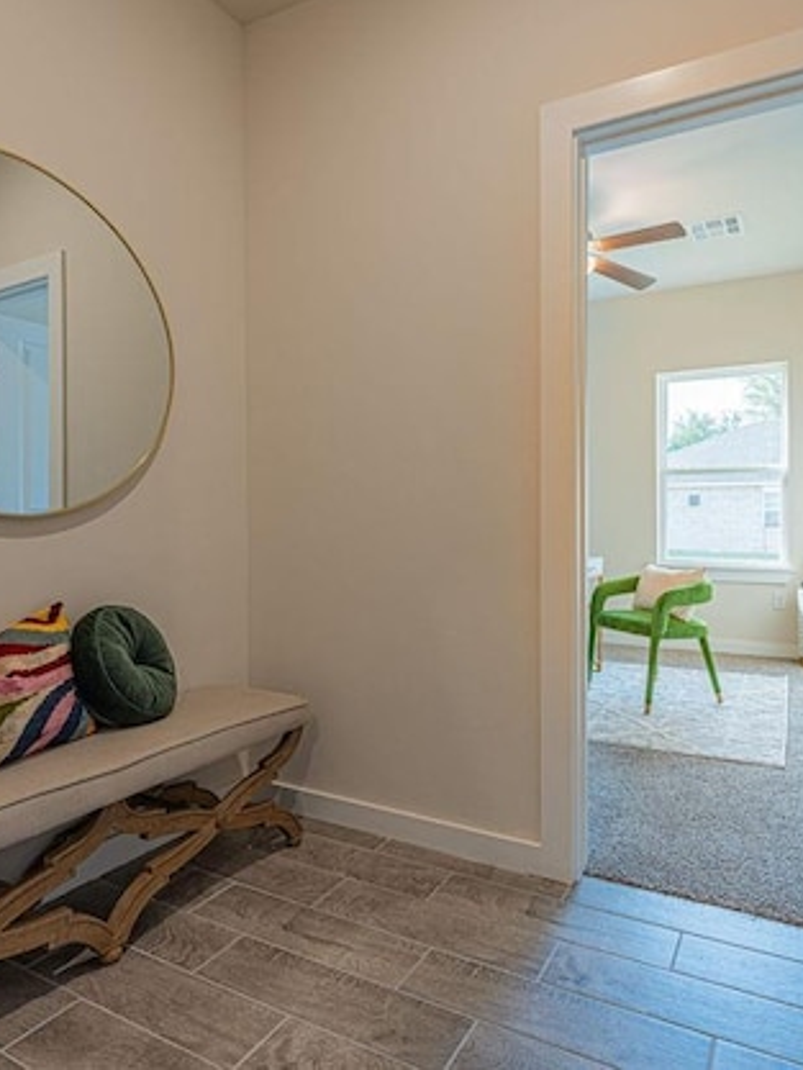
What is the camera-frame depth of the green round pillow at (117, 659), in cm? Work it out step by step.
Opposite edges: (123, 605), (123, 729)
True size across the view ≈ 30.7 cm
Size in pixels = 729 - 605 = 124 px
Focal length ≈ 660 px
Distance from the camera = focal length · true size / size in pixels = 660 · 30.7 / 124 = 163.4 cm
